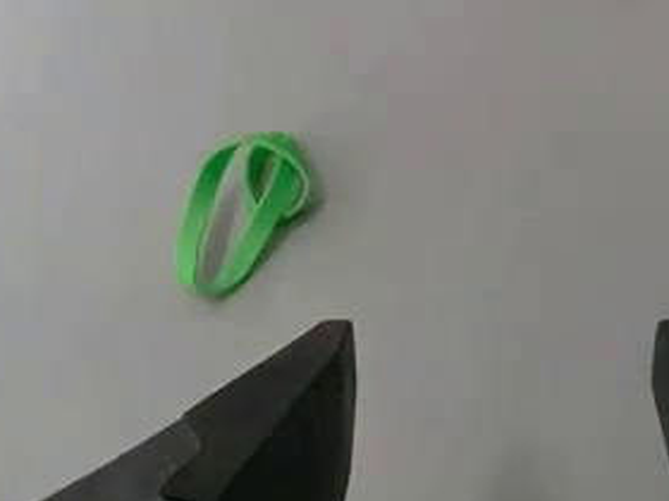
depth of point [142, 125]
23.3 cm.
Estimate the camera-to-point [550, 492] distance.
15.2 cm.
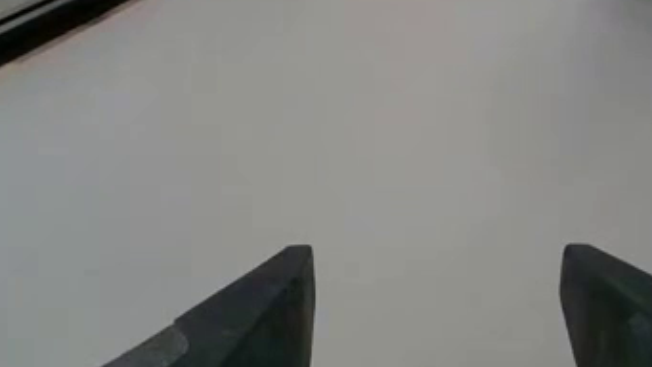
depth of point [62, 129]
35.3 cm.
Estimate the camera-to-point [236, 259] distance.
29.3 cm.
